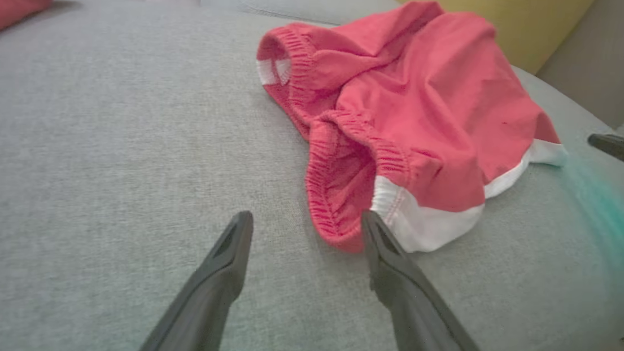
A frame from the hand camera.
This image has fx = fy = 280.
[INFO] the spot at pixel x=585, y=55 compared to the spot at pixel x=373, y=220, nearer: the spot at pixel x=373, y=220
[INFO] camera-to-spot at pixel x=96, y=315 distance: 100mm
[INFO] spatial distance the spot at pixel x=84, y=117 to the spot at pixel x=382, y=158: 172mm
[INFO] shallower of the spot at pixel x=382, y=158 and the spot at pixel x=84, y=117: the spot at pixel x=382, y=158
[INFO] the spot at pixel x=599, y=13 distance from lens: 714mm
